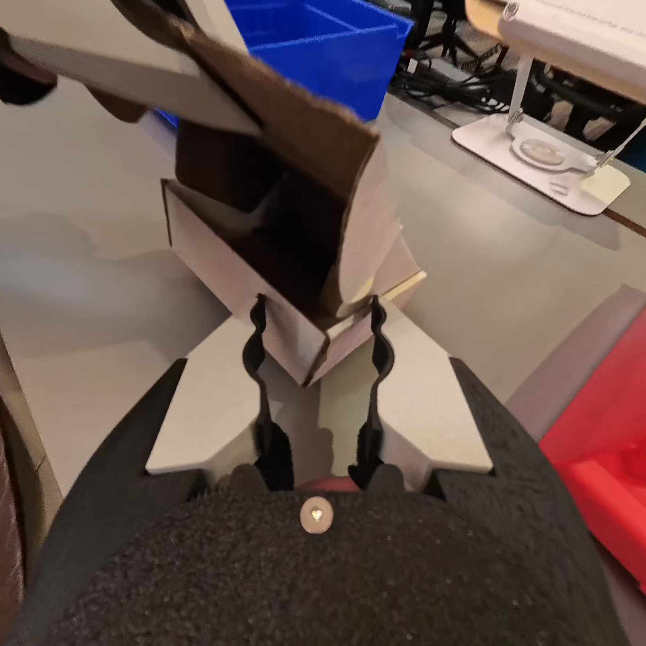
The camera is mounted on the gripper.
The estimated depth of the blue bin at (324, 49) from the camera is 28.2 cm.
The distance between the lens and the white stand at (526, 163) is 39.3 cm.
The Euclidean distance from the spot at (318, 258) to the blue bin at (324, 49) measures 27.7 cm.
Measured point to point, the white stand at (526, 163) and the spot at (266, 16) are 44.0 cm apart.
